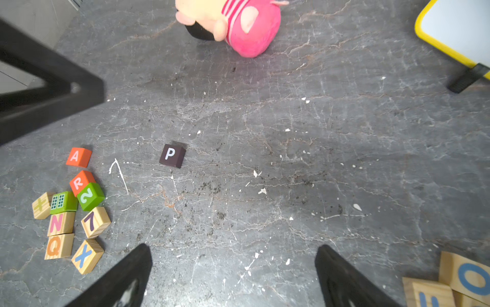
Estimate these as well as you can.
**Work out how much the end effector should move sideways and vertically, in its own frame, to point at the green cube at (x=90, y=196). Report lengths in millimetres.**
left by 225 mm, down by 86 mm

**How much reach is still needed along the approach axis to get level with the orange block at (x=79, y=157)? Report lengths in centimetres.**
approx. 19.6 cm

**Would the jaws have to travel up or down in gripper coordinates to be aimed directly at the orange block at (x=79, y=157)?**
down

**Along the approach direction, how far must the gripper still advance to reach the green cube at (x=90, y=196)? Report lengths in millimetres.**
approx. 145 mm

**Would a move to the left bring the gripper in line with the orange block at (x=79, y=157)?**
yes

